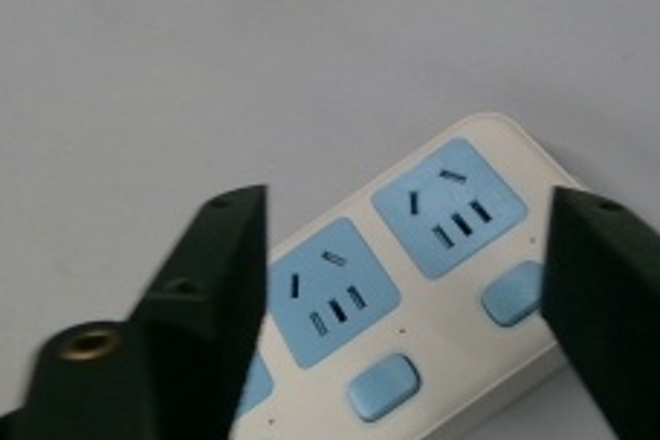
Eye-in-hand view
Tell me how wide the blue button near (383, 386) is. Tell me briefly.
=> A gripper closing on the blue button near (383, 386) needs an opening of about 0.4in.
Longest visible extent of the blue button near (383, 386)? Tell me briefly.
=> Judging from the image, the blue button near (383, 386) is about 0.7in long.
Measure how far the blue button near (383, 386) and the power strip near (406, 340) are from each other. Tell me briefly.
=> From the blue button near (383, 386) to the power strip near (406, 340) it is 0.5in.
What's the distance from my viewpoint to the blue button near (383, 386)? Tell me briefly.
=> The camera is separated from the blue button near (383, 386) by 6.3in.
